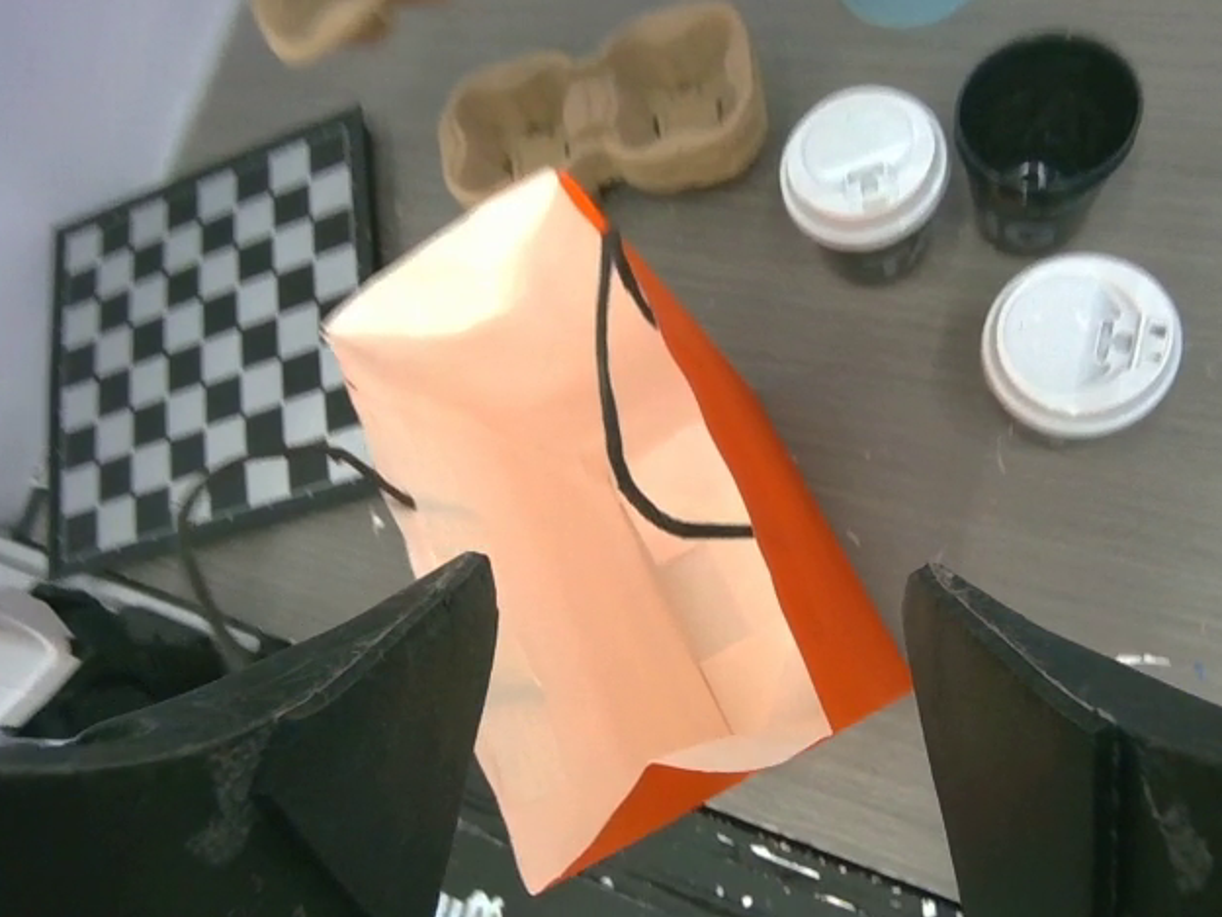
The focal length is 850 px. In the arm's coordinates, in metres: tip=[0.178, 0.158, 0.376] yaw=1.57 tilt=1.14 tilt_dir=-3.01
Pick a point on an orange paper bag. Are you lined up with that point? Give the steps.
Orange paper bag: at (567, 425)
Spot straight below the gripper: (809, 629)
Error right in the picture ≈ -0.145 m
Error up in the picture ≈ 0.118 m
Picture right, in the arm's axes = (cos(yaw), sin(yaw)) = (cos(1.57), sin(1.57)) = (0.001, 1.000)
Picture up, in the arm's axes = (-sin(yaw), cos(yaw)) = (-1.000, 0.001)
Move = error right * picture right + error up * picture up = -0.145 * (0.001, 1.000) + 0.118 * (-1.000, 0.001) = (-0.118, -0.145) m
New position = tip + move = (0.178, 0.158) + (-0.118, -0.145) = (0.060, 0.013) m
Distance to move = sqrt((-0.118)^2 + (-0.145)^2) = 0.187 m
Lined up (within 0.02 m)? 0.187 >= 0.02, so no
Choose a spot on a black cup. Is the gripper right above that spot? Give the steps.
Black cup: at (1050, 96)
Spot straight below the gripper: (809, 629)
Error right in the picture ≈ 0.114 m
Error up in the picture ≈ 0.300 m
Picture right, in the arm's axes = (cos(yaw), sin(yaw)) = (cos(1.57), sin(1.57)) = (0.001, 1.000)
Picture up, in the arm's axes = (-sin(yaw), cos(yaw)) = (-1.000, 0.001)
Move = error right * picture right + error up * picture up = 0.114 * (0.001, 1.000) + 0.300 * (-1.000, 0.001) = (-0.300, 0.114) m
New position = tip + move = (0.178, 0.158) + (-0.300, 0.114) = (-0.122, 0.272) m
Distance to move = sqrt((-0.300)^2 + 0.114^2) = 0.321 m
Lined up (within 0.02 m)? 0.321 >= 0.02, so no
